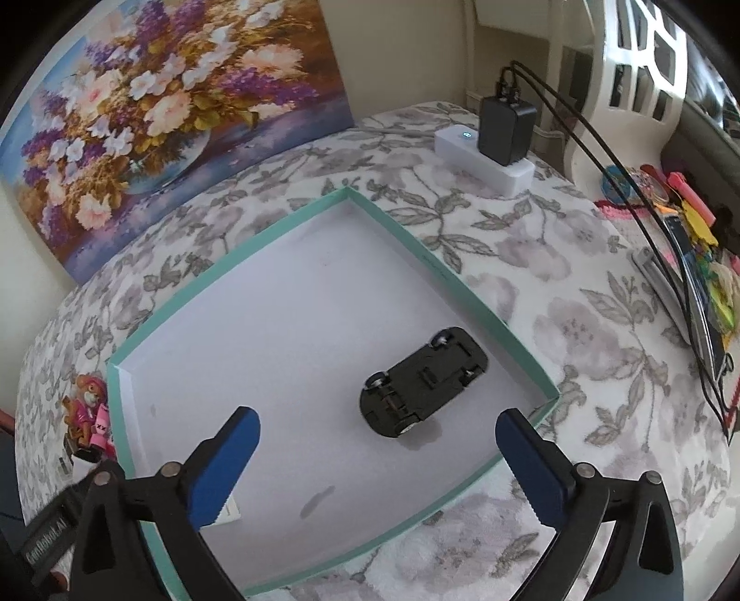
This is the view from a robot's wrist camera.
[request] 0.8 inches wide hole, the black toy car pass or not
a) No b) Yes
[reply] a) No
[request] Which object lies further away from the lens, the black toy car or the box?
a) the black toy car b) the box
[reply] b) the box
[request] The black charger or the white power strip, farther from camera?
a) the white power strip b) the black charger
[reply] a) the white power strip
